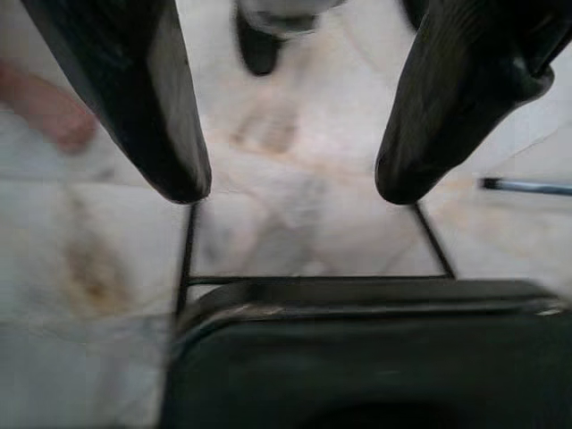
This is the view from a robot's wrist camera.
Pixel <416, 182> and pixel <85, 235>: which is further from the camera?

Farther: pixel <85, 235>

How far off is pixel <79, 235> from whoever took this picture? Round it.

Around 65 centimetres.

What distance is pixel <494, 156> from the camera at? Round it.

67 centimetres or so.

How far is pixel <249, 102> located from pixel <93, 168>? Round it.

Somewhere around 29 centimetres.

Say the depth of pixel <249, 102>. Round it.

It's roughly 61 centimetres from the lens.

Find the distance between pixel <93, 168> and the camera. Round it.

I'd say 62 centimetres.

